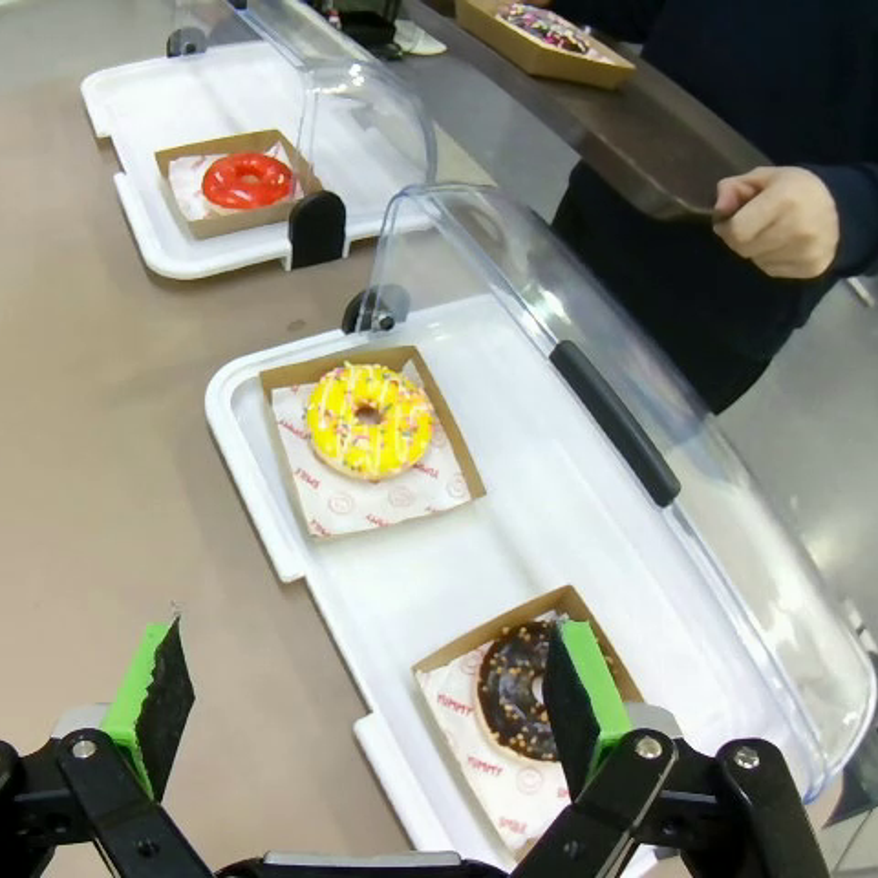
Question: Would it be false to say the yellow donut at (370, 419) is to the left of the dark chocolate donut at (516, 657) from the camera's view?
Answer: No

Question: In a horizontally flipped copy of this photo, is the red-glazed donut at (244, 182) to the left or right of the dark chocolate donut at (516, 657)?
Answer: Right

